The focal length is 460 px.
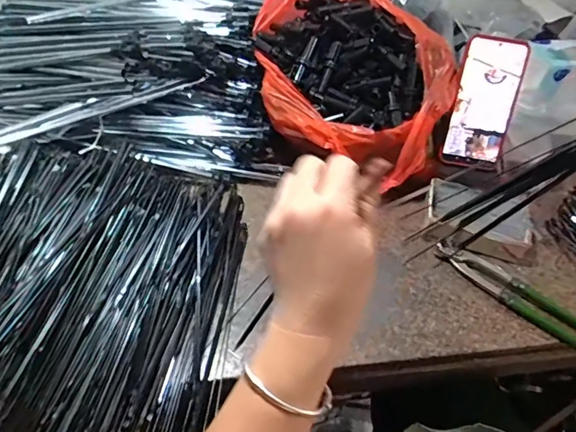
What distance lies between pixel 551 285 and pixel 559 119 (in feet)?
1.043

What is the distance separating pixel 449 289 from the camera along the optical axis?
0.552 m

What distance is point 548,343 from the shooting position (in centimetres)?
51.7

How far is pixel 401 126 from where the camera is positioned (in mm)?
591

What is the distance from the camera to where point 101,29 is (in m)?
0.644

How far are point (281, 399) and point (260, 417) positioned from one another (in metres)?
0.016

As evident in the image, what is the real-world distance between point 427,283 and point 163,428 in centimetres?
33.4

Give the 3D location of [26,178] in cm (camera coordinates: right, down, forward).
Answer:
(-27.9, -4.0, 49.4)

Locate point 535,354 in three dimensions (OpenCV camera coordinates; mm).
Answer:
(279, 157, 522)

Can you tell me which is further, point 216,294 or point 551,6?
point 551,6

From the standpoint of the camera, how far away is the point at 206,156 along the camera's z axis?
24.98 inches

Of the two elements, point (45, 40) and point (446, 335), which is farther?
point (45, 40)

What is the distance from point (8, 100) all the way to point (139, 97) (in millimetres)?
168

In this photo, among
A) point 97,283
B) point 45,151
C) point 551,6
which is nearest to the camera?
point 97,283

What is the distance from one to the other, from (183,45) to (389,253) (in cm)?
38.8

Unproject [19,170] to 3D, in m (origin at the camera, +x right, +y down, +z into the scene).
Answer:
(-0.294, -0.050, 0.505)

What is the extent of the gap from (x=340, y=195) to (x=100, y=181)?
35.5 cm

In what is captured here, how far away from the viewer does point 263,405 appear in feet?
0.883

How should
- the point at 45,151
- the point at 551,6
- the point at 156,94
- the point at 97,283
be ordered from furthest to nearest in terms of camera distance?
the point at 551,6 > the point at 156,94 > the point at 45,151 > the point at 97,283

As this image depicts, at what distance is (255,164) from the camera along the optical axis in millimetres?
656

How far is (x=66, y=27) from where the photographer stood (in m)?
0.648

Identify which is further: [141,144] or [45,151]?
[141,144]

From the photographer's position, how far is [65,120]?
56.4 centimetres
